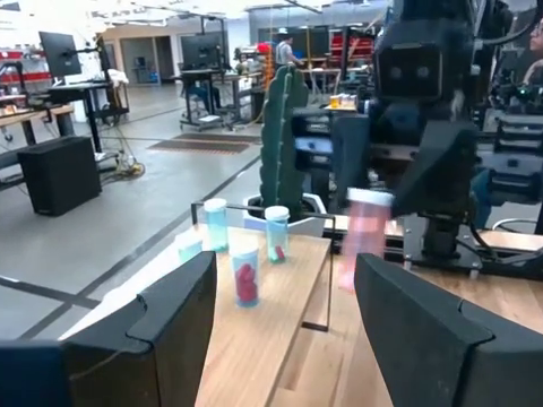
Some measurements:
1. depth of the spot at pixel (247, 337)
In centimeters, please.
approx. 31.0 centimeters
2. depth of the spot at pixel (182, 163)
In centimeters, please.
approx. 432.8 centimeters
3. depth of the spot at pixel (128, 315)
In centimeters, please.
approx. 6.5 centimeters
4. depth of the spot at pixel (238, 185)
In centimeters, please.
approx. 356.1 centimeters
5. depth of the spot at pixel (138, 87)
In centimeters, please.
approx. 577.2 centimeters
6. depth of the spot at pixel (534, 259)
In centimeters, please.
approx. 60.7 centimeters
